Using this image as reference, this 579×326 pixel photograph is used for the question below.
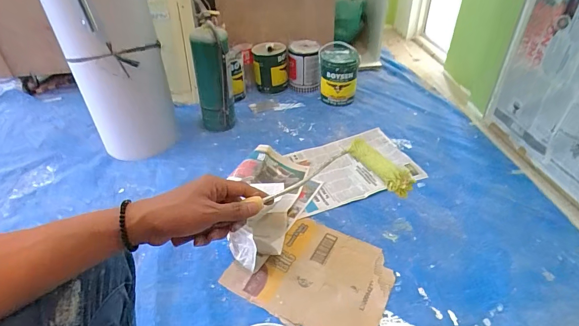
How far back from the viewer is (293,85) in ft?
5.708

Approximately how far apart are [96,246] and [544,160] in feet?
4.398

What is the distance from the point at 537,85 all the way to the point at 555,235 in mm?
492

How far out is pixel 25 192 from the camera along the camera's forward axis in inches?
47.21

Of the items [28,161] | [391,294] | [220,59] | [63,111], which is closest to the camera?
[391,294]

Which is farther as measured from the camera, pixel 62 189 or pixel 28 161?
pixel 28 161

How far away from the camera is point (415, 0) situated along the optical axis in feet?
6.793

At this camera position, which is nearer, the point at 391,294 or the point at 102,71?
the point at 391,294

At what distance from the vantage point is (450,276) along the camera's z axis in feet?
3.044

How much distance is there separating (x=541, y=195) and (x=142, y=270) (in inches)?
49.01

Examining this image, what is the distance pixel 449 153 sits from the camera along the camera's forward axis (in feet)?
4.425

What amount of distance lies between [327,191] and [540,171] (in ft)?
2.440

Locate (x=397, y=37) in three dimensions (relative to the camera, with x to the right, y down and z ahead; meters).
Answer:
(0.723, -0.843, 2.372)

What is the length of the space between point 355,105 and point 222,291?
1.054 metres

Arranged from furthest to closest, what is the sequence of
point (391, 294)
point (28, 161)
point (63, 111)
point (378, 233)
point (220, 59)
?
1. point (63, 111)
2. point (28, 161)
3. point (220, 59)
4. point (378, 233)
5. point (391, 294)

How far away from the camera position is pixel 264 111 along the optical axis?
1592mm

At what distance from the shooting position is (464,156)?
4.350 feet

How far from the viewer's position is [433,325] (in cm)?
82.8

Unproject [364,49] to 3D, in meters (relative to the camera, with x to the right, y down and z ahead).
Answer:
(0.427, -0.643, 1.997)

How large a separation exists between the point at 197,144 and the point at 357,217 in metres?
0.707

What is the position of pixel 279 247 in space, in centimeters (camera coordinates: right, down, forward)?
(-2.7, 23.4, 98.0)

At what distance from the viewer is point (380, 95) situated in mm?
1736

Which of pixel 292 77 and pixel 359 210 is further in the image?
pixel 292 77
